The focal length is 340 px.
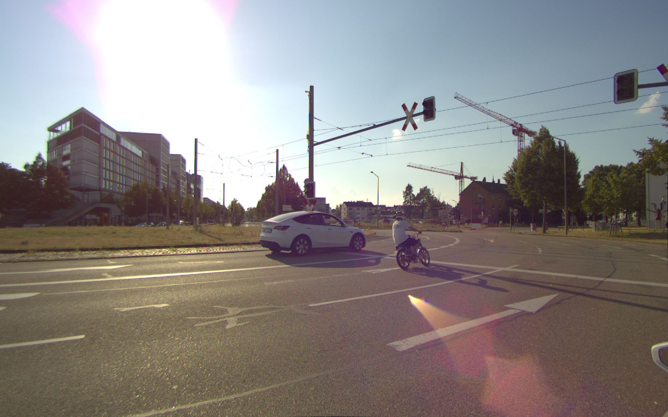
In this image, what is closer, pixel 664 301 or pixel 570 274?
pixel 664 301

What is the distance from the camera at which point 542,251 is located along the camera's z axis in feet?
47.8

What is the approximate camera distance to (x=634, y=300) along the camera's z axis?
627cm

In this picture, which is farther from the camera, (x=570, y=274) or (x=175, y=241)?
(x=175, y=241)

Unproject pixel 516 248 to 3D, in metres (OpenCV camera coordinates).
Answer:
(8.29, 1.67, 15.76)

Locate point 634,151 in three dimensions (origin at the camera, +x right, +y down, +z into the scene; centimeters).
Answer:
(2174, -418, 2501)

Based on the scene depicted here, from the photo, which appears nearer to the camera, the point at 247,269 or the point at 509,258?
the point at 247,269

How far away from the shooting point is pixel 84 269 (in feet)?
28.4

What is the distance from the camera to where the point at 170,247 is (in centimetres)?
1324

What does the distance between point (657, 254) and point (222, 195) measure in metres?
66.4

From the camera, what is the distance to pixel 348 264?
1011 cm

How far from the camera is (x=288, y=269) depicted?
8.97m

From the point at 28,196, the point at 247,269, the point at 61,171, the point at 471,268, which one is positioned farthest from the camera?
the point at 61,171

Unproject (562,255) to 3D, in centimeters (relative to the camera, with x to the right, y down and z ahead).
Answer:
(866, 163, 1311)

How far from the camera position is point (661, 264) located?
36.2 ft

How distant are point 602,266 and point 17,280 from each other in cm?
1529

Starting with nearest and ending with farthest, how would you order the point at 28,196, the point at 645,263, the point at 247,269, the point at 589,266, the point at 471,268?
1. the point at 247,269
2. the point at 471,268
3. the point at 589,266
4. the point at 645,263
5. the point at 28,196

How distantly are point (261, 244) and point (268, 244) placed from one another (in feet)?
0.80

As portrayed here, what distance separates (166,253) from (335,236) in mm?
6178

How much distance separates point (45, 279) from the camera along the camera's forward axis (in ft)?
24.9

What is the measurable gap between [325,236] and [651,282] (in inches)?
372

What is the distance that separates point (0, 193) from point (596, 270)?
7382 centimetres

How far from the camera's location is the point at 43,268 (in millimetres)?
8790
